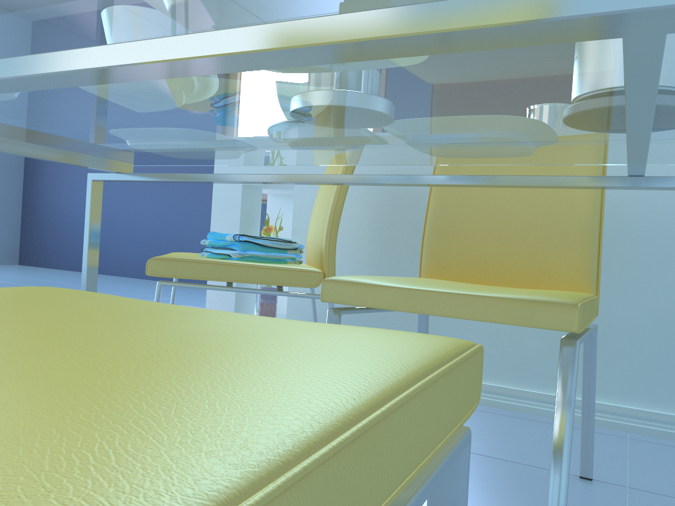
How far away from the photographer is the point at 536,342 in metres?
1.61

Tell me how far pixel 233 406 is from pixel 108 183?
5691mm

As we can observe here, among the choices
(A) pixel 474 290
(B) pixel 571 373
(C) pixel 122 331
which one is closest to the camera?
(C) pixel 122 331

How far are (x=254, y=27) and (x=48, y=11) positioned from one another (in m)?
0.17

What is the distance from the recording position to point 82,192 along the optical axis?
18.3 ft

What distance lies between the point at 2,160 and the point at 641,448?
6.12m

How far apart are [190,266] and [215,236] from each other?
17 centimetres

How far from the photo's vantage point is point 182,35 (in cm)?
35

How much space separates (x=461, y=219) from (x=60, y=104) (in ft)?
2.64

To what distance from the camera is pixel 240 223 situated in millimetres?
2073

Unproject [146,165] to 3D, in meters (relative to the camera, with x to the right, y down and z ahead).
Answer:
(-0.42, -0.19, 1.28)

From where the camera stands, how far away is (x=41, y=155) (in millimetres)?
1068

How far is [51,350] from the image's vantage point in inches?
10.8

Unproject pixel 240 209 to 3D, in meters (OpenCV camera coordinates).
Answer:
(-0.34, -0.15, 2.07)

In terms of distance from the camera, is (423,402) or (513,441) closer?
(423,402)

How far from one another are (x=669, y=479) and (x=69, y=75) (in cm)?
130

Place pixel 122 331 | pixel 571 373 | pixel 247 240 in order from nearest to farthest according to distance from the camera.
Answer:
pixel 122 331, pixel 571 373, pixel 247 240

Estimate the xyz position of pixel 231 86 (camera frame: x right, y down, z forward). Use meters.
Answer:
(-0.10, -0.16, 0.56)

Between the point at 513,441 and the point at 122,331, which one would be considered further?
the point at 513,441

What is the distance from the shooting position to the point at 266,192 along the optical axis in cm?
233

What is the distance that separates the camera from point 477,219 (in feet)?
3.99

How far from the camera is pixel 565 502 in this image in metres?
0.76
